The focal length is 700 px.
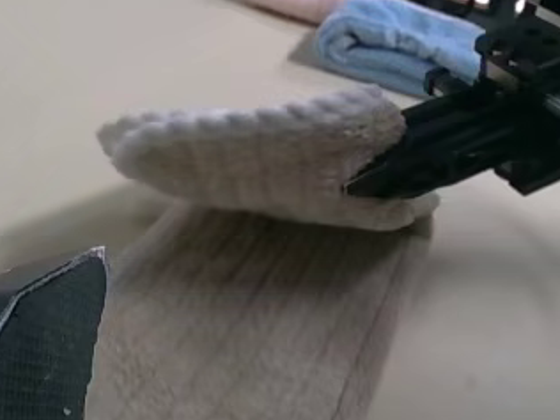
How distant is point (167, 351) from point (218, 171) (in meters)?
0.074

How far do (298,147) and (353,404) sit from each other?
98 millimetres

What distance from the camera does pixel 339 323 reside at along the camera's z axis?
0.274 metres

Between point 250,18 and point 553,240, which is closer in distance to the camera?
point 553,240

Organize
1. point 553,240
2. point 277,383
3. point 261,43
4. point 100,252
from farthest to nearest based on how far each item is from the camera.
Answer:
point 261,43
point 553,240
point 277,383
point 100,252

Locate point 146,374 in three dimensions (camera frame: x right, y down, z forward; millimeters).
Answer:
(-43, 54, 228)

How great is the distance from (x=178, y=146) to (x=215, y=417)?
0.101m

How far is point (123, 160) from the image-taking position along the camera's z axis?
10.59 inches

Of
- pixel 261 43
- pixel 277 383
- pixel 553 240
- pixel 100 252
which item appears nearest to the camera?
pixel 100 252

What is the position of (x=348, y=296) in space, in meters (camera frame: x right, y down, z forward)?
(0.028, 0.036, 0.289)

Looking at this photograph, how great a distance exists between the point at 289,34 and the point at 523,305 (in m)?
0.399

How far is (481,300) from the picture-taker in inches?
12.32

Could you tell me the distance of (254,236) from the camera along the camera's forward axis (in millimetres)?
306

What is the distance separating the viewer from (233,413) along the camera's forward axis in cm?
22.2

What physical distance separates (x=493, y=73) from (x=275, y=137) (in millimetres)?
101

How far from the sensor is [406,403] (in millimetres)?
247

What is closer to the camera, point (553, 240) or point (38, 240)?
point (38, 240)

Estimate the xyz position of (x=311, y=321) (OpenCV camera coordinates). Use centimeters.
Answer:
(1.2, 4.3, 27.0)

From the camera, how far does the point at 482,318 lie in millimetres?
301

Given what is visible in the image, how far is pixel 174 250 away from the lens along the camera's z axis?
0.943ft

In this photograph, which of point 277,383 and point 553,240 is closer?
point 277,383

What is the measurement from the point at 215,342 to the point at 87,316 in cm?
15.4

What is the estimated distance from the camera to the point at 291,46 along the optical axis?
610mm
